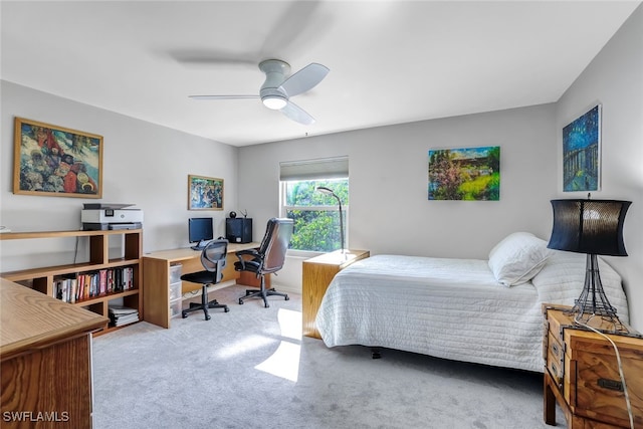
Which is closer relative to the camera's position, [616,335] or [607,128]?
[616,335]

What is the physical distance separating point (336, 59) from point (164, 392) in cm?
258

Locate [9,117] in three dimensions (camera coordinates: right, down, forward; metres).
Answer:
(-2.64, -0.83, 2.39)

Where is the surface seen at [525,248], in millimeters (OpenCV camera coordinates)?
(1490, 249, 2059)

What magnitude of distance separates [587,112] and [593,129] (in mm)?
187

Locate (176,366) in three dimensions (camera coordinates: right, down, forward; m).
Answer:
(-1.13, 1.18, 2.20)

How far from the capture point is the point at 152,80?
2.36 m

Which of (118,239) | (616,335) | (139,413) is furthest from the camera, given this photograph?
(118,239)

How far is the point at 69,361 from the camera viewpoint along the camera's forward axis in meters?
0.72

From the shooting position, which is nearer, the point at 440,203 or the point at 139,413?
the point at 139,413

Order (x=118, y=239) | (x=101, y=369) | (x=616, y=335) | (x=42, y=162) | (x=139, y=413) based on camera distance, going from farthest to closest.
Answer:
(x=118, y=239), (x=42, y=162), (x=101, y=369), (x=139, y=413), (x=616, y=335)

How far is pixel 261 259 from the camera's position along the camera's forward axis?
3490 millimetres

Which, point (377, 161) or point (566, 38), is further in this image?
point (377, 161)

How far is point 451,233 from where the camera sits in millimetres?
3230

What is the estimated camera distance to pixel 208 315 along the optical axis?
3.16m

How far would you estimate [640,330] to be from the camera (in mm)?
1518

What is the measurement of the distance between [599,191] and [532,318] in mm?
979

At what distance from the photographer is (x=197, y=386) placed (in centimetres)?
195

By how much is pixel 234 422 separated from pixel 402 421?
3.17 feet

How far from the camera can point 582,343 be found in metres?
1.24

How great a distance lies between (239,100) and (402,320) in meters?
2.47

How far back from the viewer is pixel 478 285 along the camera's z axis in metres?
2.03

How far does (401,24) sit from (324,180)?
2.55 metres
